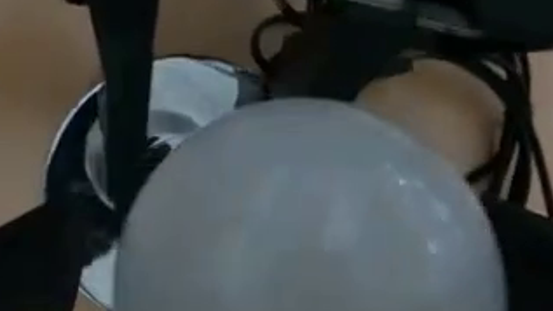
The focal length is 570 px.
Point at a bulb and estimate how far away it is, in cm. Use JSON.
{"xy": [309, 287], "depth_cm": 8.1}
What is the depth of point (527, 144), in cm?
25.9
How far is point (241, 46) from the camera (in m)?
0.24
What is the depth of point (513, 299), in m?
0.09
